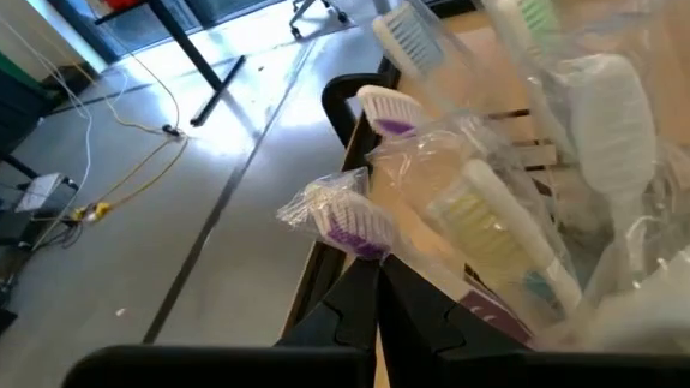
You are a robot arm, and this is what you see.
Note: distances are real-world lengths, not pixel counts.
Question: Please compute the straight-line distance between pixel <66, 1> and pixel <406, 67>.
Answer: 4843 millimetres

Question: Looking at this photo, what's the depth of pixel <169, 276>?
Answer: 1715 millimetres

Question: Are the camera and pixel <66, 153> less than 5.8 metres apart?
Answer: Yep

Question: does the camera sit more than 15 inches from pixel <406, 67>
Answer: Nope

